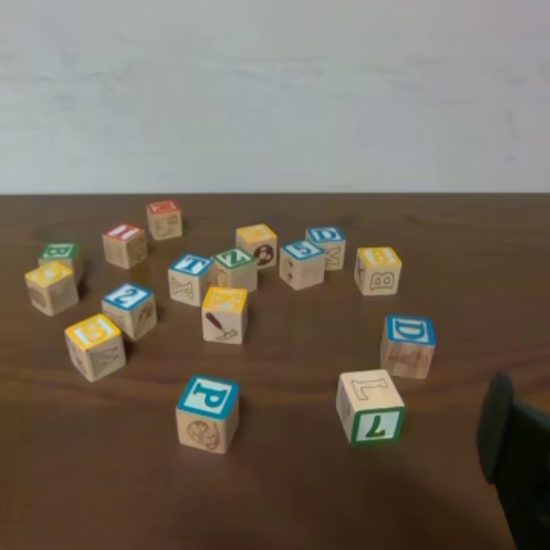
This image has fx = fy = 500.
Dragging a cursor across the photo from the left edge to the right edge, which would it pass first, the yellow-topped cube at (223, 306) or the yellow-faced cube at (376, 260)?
The yellow-topped cube

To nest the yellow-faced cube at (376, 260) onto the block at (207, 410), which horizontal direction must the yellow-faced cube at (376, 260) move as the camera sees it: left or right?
Left

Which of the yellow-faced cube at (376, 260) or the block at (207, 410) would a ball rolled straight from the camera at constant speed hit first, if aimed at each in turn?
The block

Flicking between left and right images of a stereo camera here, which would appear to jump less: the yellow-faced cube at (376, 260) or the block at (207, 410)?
The yellow-faced cube

